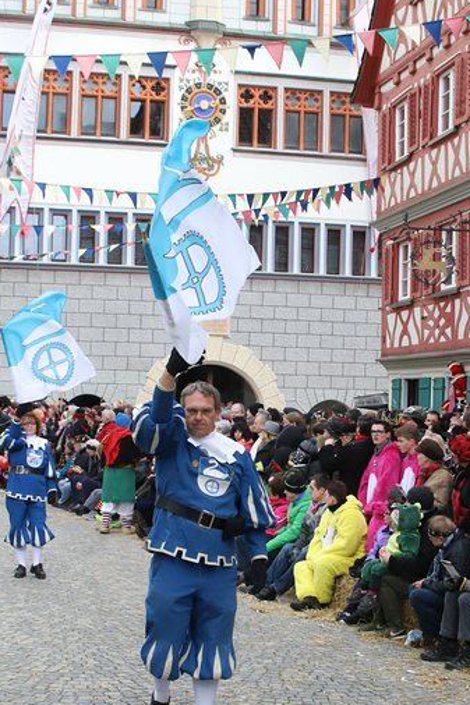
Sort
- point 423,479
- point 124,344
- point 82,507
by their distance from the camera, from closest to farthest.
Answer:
point 423,479
point 82,507
point 124,344

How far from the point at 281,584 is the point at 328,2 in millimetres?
25764

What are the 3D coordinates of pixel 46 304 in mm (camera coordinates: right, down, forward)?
(-2477, -630, 15901)

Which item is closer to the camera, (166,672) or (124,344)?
(166,672)

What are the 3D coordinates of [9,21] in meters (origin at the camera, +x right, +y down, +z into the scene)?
(-6.12, -8.95, 32.99)

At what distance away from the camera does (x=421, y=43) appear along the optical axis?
24965mm

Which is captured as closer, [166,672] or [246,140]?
[166,672]

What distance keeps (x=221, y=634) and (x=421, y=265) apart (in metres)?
14.6

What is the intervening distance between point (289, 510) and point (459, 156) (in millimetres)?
10807

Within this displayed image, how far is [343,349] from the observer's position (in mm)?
35358

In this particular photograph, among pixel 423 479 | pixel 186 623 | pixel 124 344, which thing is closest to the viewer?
pixel 186 623

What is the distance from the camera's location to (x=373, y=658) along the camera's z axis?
32.6 ft

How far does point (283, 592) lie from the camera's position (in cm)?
1326

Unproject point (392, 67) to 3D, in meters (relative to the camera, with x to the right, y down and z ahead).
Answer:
(3.43, -6.22, 26.85)

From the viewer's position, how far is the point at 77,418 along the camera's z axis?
85.0 feet

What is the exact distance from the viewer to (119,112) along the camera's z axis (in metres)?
34.1

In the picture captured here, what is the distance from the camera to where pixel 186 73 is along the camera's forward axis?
1362 inches

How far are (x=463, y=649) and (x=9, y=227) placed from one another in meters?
25.3

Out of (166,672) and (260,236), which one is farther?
(260,236)

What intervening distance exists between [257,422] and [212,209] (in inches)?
412

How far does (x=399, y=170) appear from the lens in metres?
26.0

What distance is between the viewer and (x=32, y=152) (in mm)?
31180

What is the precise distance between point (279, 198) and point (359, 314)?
429cm
